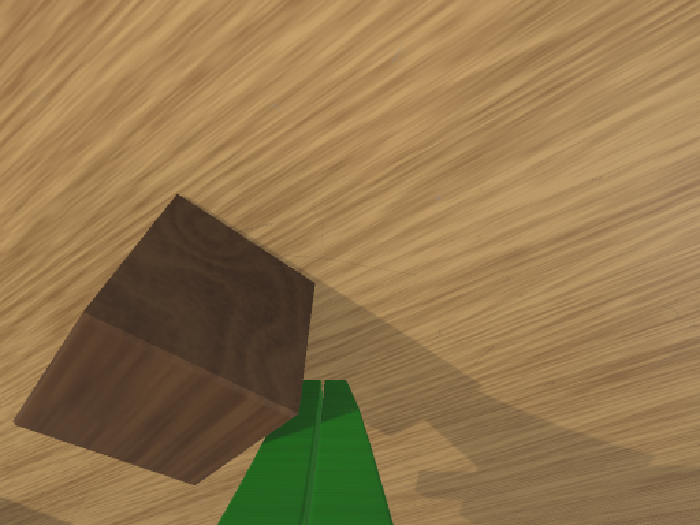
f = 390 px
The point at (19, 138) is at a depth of 0.088 m.
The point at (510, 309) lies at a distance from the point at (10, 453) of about 0.224 m.
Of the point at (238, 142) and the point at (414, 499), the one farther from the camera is the point at (414, 499).
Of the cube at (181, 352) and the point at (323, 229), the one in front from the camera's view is the cube at (181, 352).
